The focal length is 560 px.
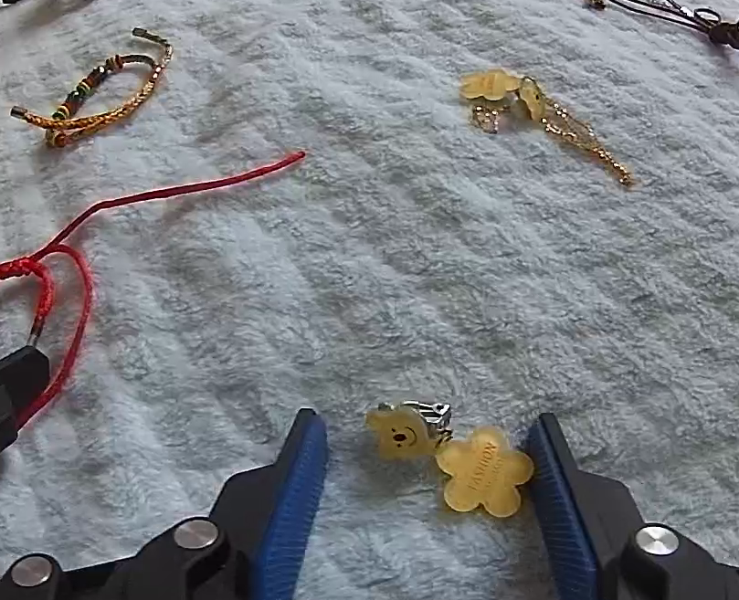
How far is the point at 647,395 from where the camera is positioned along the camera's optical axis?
11.6 centimetres

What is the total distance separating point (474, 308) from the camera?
0.435ft

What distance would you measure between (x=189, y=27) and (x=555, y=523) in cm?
24.6

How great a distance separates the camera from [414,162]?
162 millimetres

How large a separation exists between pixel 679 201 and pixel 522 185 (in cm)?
4.9

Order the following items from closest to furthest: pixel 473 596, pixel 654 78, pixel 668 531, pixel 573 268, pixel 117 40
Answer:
pixel 668 531 → pixel 473 596 → pixel 573 268 → pixel 654 78 → pixel 117 40

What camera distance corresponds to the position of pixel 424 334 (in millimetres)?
129

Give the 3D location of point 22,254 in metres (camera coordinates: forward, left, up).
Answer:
(0.153, 0.111, 0.014)

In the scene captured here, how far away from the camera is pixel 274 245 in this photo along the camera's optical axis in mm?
147

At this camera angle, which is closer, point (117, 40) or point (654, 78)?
point (654, 78)

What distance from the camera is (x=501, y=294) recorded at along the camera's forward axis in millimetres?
134

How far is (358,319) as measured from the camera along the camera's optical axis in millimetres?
132

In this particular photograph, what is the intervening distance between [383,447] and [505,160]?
9.6cm

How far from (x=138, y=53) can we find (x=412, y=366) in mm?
193

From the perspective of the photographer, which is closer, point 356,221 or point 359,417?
point 359,417

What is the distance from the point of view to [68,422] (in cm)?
12.0

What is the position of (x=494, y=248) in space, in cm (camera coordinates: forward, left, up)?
(14.2, -3.2, 1.3)
